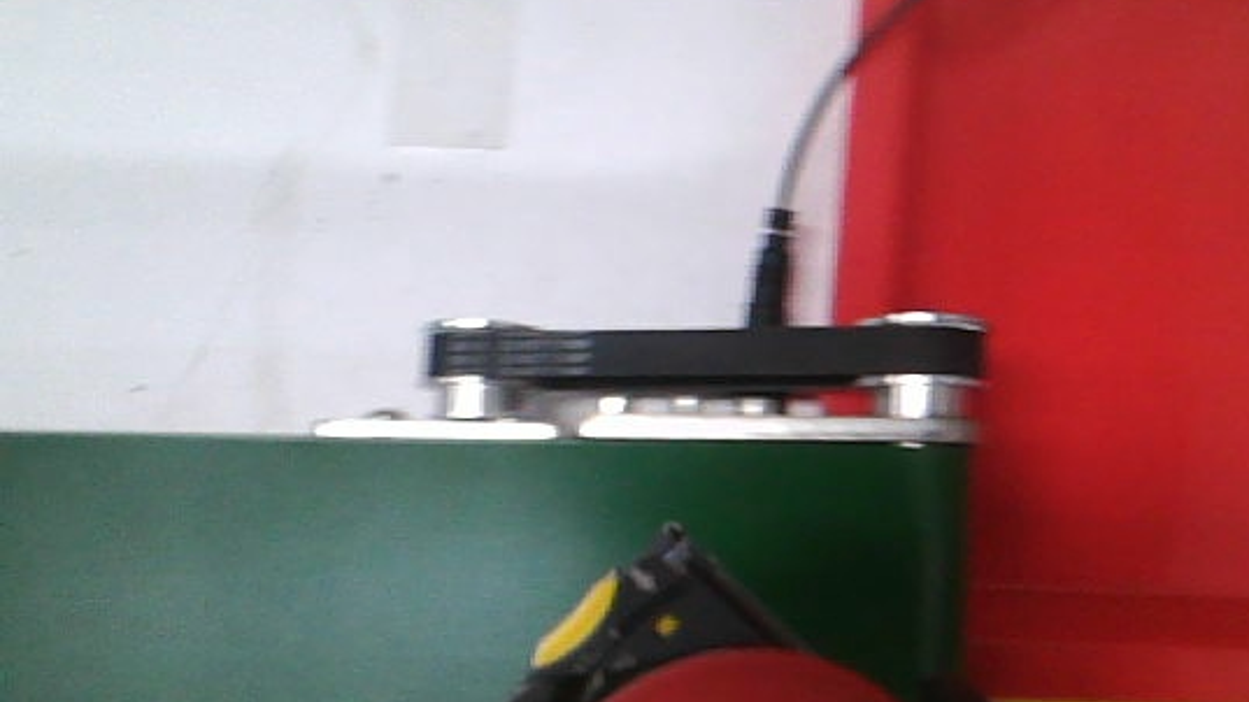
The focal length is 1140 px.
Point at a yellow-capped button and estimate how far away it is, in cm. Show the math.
Pixel: (591, 612)
Edges: (536, 668), (618, 582)
Apparent size = sqrt((618 - 536)^2 + (668 - 582)^2) = 119 px
True size ≈ 1.2 cm
Distance from the camera = focal length * true size / apparent size = 1140 * 1.2 / 119 = 11.5 cm
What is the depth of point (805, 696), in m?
0.091
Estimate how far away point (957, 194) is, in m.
0.296
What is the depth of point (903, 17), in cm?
26.9
